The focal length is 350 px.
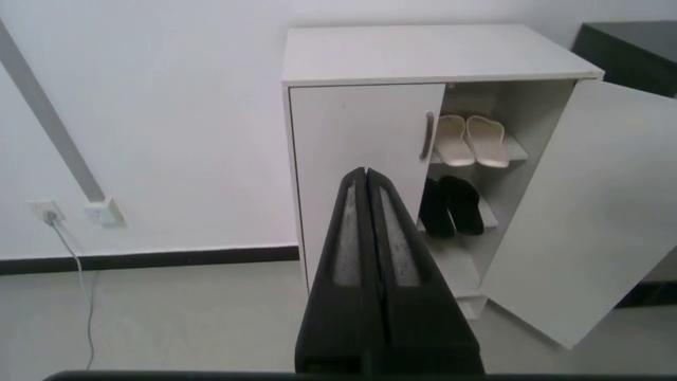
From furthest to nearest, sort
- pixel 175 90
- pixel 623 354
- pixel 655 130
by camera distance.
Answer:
pixel 623 354 > pixel 175 90 > pixel 655 130

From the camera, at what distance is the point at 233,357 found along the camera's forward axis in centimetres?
97.2

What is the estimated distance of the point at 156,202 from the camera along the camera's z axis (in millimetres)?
989

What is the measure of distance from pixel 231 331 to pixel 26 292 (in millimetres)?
687

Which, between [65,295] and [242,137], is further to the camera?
[65,295]

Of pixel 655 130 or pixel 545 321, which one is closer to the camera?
pixel 655 130

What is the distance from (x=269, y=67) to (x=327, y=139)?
0.992ft

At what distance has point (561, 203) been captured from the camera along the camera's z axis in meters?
0.69

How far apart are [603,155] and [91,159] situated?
1123 mm

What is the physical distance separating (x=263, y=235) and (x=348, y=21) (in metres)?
0.67

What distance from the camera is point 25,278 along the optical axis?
113.3cm

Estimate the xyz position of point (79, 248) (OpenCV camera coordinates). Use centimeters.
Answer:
(-80.5, 16.6, 108.2)

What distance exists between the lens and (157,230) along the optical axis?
105.7cm

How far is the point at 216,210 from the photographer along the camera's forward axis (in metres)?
1.02

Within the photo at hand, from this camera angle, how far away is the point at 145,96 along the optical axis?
787mm

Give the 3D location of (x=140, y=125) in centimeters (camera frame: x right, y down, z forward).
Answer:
(-47.3, -16.7, 83.3)

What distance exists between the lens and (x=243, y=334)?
101.4 centimetres

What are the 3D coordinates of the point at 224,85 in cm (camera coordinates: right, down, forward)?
(-25.4, -24.8, 78.5)

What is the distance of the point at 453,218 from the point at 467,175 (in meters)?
0.18

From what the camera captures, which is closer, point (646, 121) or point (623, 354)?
point (646, 121)

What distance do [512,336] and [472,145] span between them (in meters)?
0.66

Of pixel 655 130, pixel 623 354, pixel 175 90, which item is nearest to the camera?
pixel 655 130

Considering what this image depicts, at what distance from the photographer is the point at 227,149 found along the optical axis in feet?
2.93
